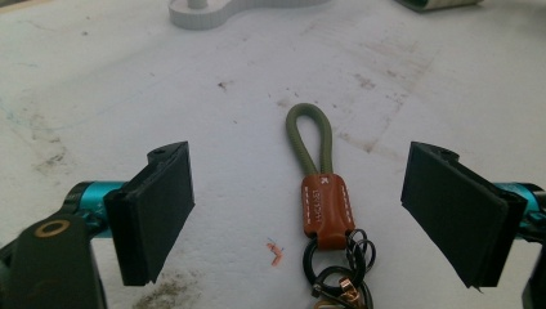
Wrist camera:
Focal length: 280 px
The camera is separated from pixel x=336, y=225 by 0.133 m.
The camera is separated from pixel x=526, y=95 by 0.235 m.
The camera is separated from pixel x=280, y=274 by 0.128 m.
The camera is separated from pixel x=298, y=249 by 0.136 m.
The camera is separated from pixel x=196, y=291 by 0.121 m.
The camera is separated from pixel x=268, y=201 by 0.153 m.
